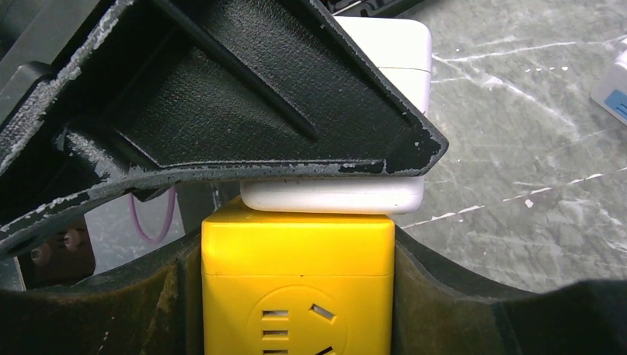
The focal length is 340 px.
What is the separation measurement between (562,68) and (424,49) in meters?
0.29

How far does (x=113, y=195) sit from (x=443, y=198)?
0.31 metres

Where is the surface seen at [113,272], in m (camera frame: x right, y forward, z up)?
(-0.050, 0.083, -0.024)

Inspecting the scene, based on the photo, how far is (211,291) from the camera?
0.319 feet

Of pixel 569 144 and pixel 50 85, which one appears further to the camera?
pixel 569 144

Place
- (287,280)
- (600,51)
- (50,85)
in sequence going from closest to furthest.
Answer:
(50,85), (287,280), (600,51)

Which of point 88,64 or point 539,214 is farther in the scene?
point 539,214

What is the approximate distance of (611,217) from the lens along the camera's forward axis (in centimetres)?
28.5

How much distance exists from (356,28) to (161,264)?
3.26 inches

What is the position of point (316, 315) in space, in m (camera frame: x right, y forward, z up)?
(0.001, 0.097, -0.040)

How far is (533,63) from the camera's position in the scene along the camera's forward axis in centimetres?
31.4

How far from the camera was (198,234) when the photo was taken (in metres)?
0.11

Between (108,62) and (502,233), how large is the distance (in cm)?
33.6

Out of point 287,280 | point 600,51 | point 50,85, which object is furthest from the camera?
point 600,51

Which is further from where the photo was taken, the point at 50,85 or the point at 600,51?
the point at 600,51

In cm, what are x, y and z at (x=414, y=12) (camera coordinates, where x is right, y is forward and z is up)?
(10.8, 35.7, 17.7)

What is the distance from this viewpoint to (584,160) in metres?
0.29

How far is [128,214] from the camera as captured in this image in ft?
1.55

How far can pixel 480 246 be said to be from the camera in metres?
0.32

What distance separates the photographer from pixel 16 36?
0.301 feet

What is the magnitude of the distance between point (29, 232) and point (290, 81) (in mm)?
71

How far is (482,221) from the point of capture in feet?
1.05

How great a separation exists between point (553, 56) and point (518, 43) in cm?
3.2
